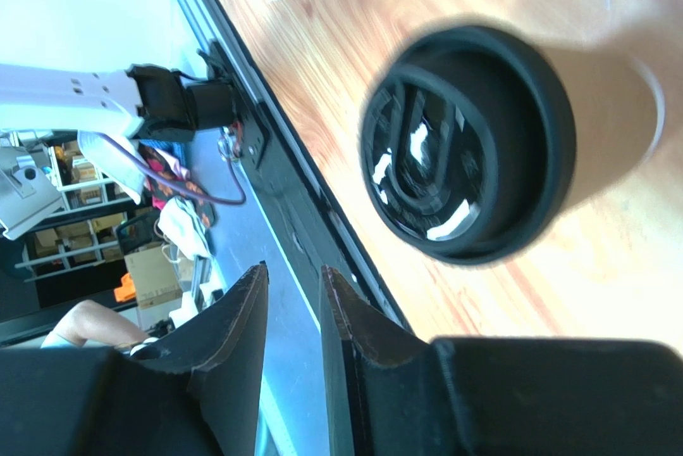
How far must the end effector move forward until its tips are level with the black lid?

0.6 inches

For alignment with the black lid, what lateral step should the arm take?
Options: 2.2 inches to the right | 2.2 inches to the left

2.2 inches to the right

